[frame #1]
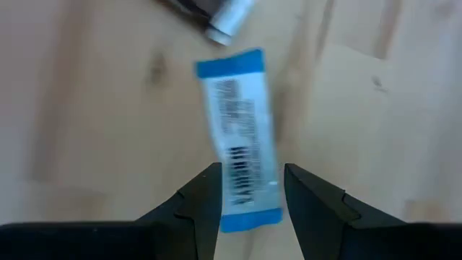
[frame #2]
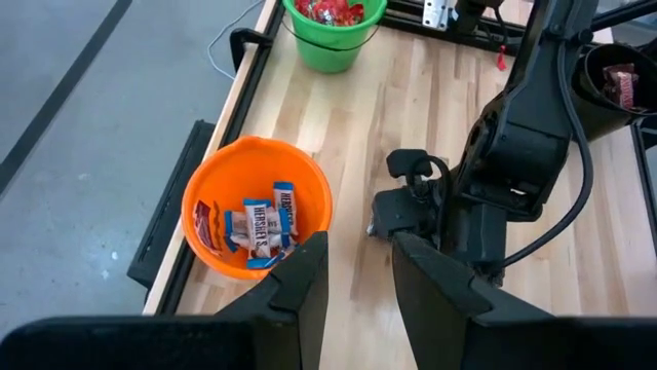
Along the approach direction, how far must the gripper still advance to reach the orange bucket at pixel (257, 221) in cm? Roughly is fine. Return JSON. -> {"answer_cm": 30}
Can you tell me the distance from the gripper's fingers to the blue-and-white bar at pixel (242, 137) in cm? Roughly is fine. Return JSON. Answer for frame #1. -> {"answer_cm": 2}
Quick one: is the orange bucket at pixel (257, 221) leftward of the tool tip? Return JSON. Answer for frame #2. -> {"answer": true}
